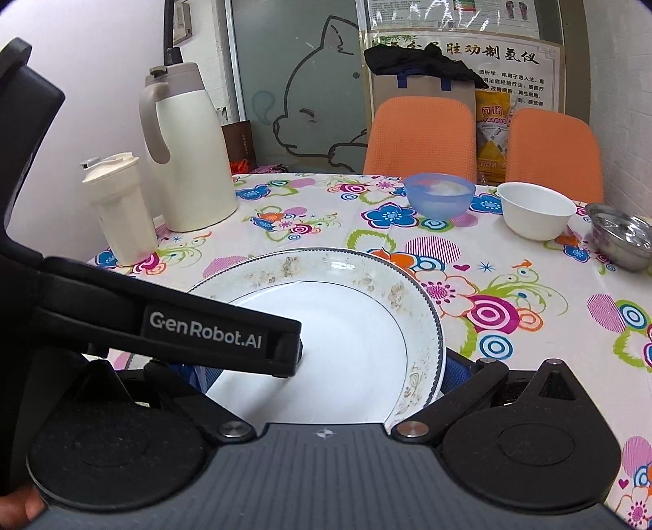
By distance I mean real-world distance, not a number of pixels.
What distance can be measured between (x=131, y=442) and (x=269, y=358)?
52 millimetres

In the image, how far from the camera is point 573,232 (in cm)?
32.5

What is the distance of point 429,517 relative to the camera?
0.106ft

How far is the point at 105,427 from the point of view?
45mm

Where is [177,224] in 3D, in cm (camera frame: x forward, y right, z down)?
(42.9, -23.0, -6.5)

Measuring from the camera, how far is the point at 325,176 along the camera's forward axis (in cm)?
58.9

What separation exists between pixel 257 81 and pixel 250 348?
1800mm

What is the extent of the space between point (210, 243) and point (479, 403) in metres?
0.386

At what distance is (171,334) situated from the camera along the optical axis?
0.070m

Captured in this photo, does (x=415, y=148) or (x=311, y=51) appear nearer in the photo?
(x=415, y=148)

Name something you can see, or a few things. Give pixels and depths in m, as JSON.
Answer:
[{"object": "plate", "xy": [346, 318], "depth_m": 0.159}, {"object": "flowered tablecloth", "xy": [530, 294], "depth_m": 0.241}, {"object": "cream jug", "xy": [188, 155], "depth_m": 0.375}, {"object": "lidded cream cup", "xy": [122, 208], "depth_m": 0.321}]

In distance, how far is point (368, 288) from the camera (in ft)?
0.544

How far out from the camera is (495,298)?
24.3 centimetres

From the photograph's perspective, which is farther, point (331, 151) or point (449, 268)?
point (331, 151)

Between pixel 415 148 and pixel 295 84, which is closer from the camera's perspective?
pixel 415 148

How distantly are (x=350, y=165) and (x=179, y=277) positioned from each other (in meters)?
1.396

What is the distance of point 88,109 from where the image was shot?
406 millimetres

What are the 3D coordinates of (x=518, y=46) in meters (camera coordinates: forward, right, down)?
(0.845, 0.825, -0.947)
